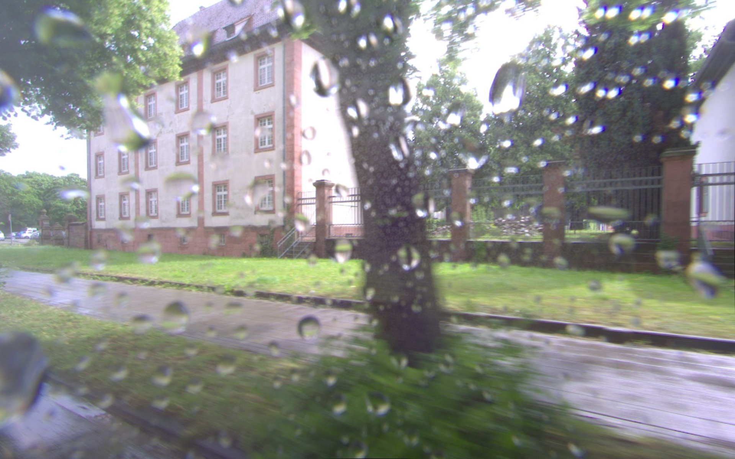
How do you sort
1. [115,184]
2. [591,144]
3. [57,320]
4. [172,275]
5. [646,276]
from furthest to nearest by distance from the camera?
[115,184] > [591,144] > [172,275] > [646,276] > [57,320]

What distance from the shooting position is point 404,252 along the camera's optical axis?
2.40 meters

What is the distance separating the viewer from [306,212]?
66.7 ft

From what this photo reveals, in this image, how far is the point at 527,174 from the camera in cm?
2674

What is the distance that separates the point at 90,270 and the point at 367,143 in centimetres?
1412

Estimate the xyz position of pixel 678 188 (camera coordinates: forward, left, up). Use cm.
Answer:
(1134, -937, 138)

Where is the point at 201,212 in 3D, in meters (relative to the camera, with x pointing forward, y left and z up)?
(23.72, 10.48, 1.44)

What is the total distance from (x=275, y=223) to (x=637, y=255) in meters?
16.0

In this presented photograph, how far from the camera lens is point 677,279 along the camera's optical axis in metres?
9.99

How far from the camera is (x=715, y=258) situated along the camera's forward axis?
10685 millimetres

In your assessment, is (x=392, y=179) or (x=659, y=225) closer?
(x=392, y=179)

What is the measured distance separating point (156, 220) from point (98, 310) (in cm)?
2185

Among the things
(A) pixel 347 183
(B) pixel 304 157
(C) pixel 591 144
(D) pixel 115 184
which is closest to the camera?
(C) pixel 591 144

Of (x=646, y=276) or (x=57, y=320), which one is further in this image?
(x=646, y=276)

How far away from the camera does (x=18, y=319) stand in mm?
6481

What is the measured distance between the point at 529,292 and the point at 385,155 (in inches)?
230

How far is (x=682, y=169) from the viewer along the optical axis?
444 inches

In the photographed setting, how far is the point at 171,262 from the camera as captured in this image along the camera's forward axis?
15259 mm

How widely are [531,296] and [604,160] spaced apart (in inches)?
361

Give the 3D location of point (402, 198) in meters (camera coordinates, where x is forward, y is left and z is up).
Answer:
(2.44, -0.23, 0.24)

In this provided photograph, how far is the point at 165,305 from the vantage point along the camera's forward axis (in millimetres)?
7564

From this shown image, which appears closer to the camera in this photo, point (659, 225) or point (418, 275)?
point (418, 275)

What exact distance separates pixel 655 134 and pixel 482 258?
663 cm
